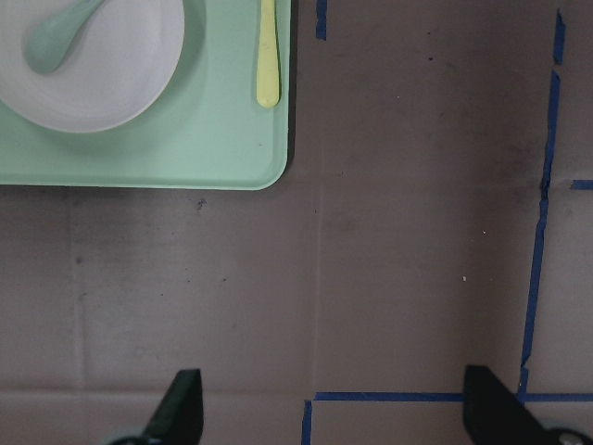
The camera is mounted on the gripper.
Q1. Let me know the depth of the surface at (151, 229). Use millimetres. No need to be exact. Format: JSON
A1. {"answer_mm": 440}

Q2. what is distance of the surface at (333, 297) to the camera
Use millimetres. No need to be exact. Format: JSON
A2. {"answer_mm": 455}

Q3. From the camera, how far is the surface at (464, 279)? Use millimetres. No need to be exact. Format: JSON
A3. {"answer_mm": 457}

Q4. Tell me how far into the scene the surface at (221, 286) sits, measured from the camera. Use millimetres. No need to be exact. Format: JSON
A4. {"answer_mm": 450}

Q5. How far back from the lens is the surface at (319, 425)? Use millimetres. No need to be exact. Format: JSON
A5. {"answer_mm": 475}

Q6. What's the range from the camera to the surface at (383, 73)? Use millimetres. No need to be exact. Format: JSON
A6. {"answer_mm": 426}

